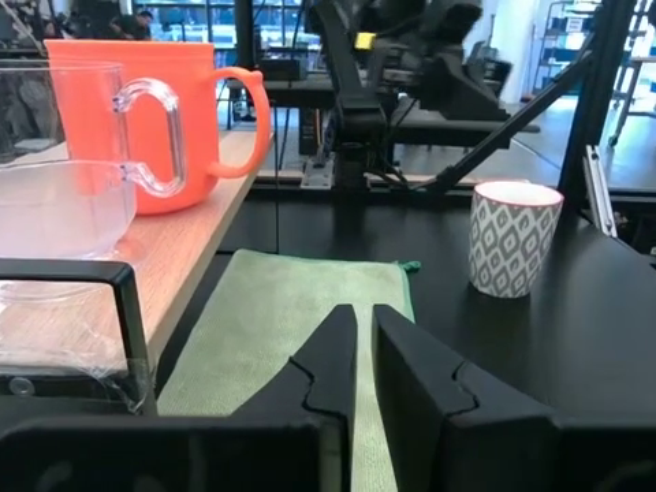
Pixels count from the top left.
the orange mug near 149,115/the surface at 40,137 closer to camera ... surface at 40,137
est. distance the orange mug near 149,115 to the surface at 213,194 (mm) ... 87
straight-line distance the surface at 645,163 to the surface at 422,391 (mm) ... 4180
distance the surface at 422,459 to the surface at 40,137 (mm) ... 155
